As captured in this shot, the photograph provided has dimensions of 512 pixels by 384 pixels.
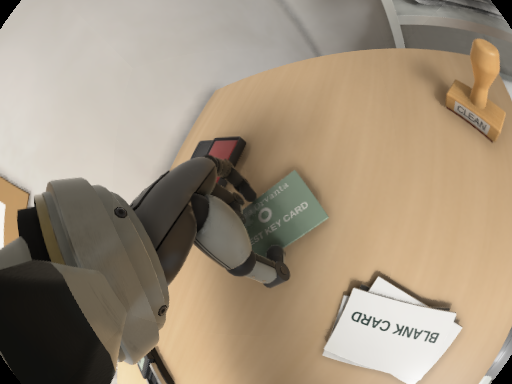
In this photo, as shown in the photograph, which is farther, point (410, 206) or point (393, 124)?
point (393, 124)

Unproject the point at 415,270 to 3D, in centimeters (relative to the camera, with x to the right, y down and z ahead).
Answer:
(11.0, 5.4, 8.3)

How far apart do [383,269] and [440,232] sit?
0.052 metres

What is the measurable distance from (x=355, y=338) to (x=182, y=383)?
27.5 cm

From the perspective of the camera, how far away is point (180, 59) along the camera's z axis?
36.6 centimetres

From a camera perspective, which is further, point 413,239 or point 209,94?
point 209,94

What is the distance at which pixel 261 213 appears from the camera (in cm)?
15.6

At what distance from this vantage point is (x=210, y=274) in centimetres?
20.4

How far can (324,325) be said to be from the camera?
0.354 ft

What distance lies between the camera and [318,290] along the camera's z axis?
124mm

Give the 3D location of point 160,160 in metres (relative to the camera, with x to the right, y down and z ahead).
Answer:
(-0.238, -0.079, 0.409)

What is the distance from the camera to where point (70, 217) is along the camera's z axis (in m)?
0.024

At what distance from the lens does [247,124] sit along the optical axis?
0.902ft

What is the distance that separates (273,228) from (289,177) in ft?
0.150

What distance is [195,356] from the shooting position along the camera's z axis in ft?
0.537

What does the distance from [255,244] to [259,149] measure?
0.131m

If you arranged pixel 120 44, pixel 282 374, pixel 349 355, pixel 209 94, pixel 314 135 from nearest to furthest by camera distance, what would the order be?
pixel 349 355
pixel 282 374
pixel 314 135
pixel 120 44
pixel 209 94

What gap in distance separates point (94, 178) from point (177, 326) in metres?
0.353

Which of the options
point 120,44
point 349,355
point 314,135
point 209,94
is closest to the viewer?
point 349,355

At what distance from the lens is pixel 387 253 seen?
102 mm

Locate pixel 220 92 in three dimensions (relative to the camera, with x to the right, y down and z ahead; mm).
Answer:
(-93, -261, 425)

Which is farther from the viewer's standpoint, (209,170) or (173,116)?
(173,116)

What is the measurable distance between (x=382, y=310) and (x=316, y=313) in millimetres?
52
